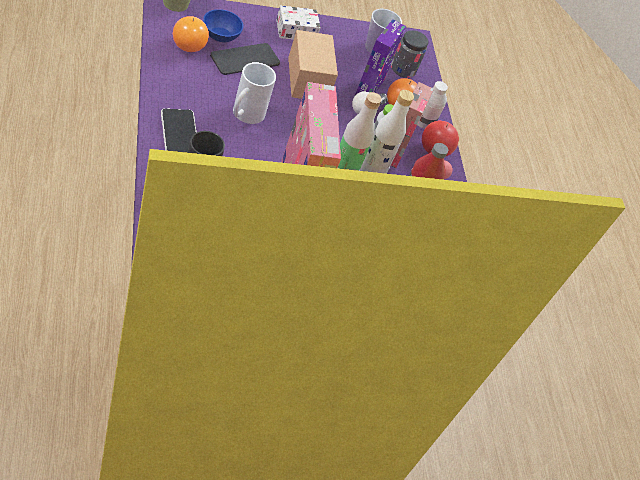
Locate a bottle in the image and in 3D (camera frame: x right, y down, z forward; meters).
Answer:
[388, 136], at (0.141, -0.213, 1.833)

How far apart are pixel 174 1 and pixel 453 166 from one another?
75.5 centimetres

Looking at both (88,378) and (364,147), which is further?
(88,378)

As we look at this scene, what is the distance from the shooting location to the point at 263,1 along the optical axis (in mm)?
3708

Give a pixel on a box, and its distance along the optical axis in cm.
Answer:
[296, 21], 213.3 cm

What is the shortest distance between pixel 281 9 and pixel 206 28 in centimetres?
22.6

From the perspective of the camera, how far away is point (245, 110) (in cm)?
192.2

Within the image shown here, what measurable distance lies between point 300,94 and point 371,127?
296 mm

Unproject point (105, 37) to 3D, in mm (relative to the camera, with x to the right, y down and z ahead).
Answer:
(-803, -758, 3339)

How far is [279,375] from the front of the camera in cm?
177.2

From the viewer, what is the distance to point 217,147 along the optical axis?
1788 mm

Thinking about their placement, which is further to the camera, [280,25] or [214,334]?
[280,25]

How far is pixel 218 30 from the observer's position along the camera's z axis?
6.907 feet

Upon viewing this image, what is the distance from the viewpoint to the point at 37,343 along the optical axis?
2.517 m

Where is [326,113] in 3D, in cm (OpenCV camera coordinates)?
(1.2, -22.6, 159.3)

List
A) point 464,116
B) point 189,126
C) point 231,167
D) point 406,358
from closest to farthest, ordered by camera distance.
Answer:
point 231,167
point 406,358
point 189,126
point 464,116

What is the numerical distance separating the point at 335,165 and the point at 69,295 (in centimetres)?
136.4

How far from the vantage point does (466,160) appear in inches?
135.08

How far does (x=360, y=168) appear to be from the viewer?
189.9 centimetres
